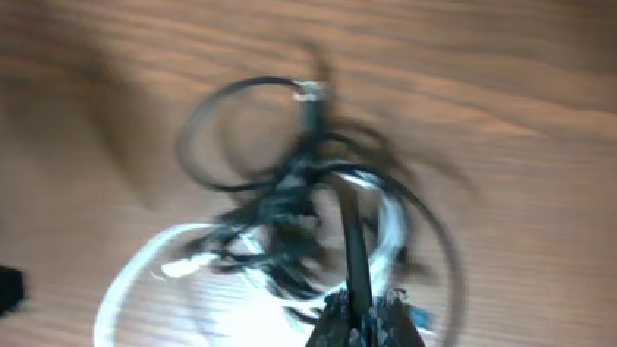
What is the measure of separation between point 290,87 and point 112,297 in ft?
0.62

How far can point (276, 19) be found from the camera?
1.069 ft

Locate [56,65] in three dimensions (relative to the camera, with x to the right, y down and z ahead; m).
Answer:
(-0.174, -0.076, 0.347)

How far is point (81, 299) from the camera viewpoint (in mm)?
343

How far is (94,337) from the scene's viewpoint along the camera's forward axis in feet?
1.12

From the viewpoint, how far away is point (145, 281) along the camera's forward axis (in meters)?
0.34

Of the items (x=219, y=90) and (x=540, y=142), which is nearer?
(x=540, y=142)

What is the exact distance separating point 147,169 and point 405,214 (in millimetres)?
178

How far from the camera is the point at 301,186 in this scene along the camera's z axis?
322 millimetres

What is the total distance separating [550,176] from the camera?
0.983 feet

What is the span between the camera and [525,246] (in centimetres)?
30.2

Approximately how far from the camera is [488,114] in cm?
30.5

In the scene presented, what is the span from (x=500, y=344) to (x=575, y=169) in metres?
0.13

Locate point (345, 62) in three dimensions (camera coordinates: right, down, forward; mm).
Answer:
(25, -75, 319)

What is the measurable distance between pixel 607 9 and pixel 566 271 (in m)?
0.18

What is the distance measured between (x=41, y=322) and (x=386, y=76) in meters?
0.29

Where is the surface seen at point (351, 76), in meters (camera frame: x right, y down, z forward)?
(0.029, -0.065, 0.318)

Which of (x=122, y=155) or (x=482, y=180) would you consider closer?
(x=482, y=180)

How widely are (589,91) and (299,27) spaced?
0.651 feet

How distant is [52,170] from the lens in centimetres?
34.7

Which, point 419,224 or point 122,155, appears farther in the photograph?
point 122,155
